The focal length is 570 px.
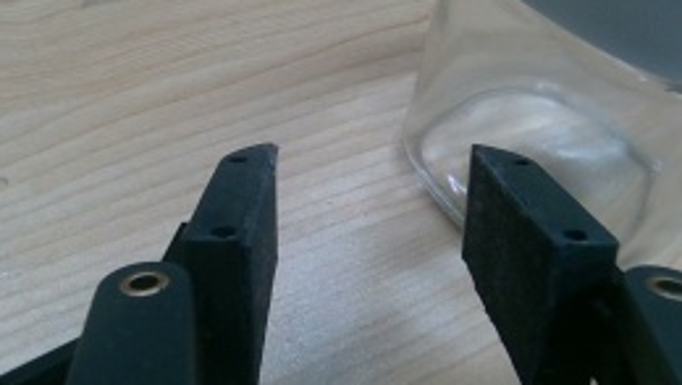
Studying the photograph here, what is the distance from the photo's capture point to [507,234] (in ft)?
0.294

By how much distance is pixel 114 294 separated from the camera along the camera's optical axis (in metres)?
0.067

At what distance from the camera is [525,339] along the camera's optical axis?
8.5 centimetres

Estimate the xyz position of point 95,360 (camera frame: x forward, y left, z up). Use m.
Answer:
(0.057, 0.024, -0.017)

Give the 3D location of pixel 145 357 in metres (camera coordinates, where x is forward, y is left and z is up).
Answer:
(0.057, 0.020, -0.017)

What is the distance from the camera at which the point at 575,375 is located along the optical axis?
0.082 metres

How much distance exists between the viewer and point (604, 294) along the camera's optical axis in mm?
77

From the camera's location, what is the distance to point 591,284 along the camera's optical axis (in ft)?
0.252

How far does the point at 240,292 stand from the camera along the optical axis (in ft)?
0.251

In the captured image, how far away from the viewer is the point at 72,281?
184 millimetres
